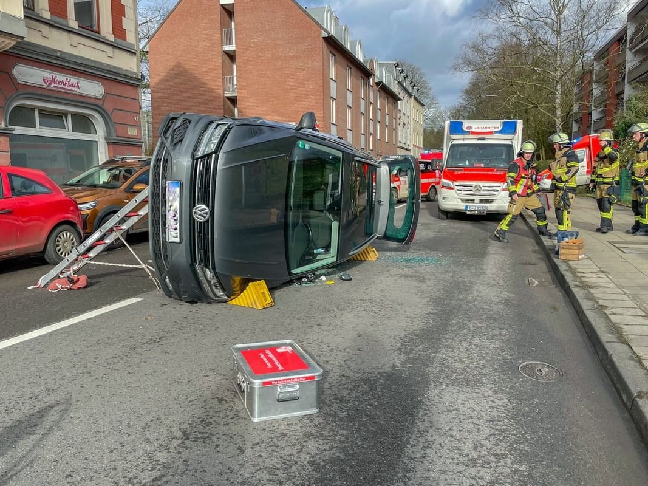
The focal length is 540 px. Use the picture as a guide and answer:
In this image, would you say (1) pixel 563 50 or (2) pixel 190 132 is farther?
(1) pixel 563 50

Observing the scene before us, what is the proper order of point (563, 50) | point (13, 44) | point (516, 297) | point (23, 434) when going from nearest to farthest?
point (23, 434) < point (516, 297) < point (13, 44) < point (563, 50)

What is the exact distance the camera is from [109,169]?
12049 mm

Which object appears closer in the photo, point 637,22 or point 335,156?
point 335,156

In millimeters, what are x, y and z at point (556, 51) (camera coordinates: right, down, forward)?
(13586, -11193, 31289)

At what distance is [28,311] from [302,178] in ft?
11.1

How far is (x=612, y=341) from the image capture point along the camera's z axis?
457 centimetres

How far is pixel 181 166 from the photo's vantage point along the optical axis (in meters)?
5.27

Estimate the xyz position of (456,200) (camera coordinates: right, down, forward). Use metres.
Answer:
(3.73, -1.21, 15.10)

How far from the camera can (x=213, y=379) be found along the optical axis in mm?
4028

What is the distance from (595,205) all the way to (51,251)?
733 inches

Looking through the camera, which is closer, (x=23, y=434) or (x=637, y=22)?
(x=23, y=434)

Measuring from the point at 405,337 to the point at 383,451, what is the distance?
2134mm

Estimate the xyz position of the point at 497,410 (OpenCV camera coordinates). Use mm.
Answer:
(1167, 1132, 3613)

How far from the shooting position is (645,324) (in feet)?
16.6

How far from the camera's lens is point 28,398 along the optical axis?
12.1 ft

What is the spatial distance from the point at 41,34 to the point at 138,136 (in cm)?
512

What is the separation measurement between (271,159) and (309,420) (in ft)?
10.1

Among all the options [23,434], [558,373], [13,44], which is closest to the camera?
[23,434]

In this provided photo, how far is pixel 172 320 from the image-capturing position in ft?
18.3

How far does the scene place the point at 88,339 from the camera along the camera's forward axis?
16.2 feet

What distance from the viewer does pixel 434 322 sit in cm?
569

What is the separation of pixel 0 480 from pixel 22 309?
3.78 m
